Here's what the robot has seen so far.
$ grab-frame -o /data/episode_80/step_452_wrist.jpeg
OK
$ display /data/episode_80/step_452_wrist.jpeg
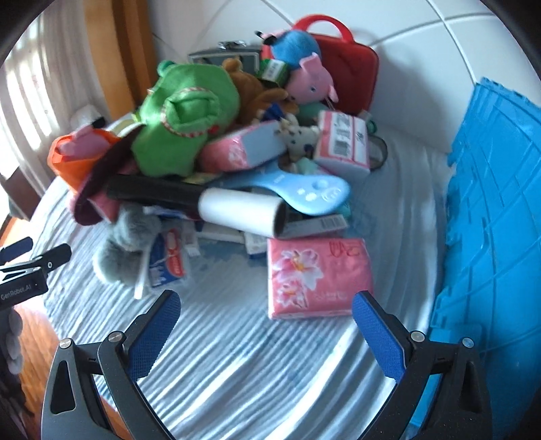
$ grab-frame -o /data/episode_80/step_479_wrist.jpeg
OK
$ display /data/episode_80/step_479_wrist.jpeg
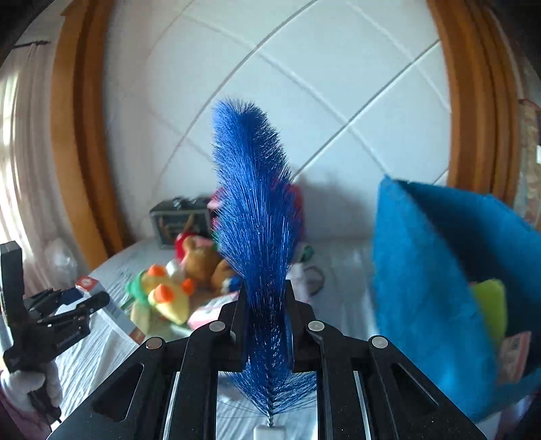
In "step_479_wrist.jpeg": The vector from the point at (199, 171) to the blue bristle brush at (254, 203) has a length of 69.0 cm.
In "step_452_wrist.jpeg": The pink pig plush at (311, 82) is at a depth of 31.5 cm.
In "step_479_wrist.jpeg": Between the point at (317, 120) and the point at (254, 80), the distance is 25.8 cm.
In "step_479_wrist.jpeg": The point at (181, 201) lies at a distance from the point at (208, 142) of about 23.4 cm.
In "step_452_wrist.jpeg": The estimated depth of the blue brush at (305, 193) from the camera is 19.1 cm.
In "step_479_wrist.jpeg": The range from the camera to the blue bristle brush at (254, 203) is 13.3 cm.
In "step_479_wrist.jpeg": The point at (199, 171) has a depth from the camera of 74.3 cm.
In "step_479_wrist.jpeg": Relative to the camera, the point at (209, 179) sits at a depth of 75.2 cm.
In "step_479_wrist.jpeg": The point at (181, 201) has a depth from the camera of 71.3 cm.
